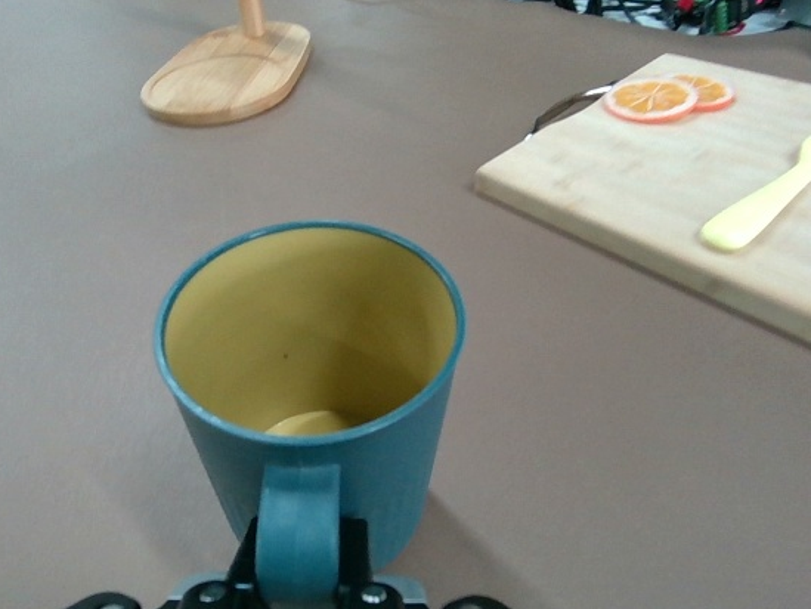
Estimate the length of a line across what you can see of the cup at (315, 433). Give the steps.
Real size ≈ 6.6 cm
Endpoints: (210, 479), (450, 376)
Apparent size = √((450 − 210)² + (479 − 376)²) = 261 px
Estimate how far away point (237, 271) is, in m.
0.160
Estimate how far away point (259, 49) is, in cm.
55.5
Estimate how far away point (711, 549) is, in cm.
20.8
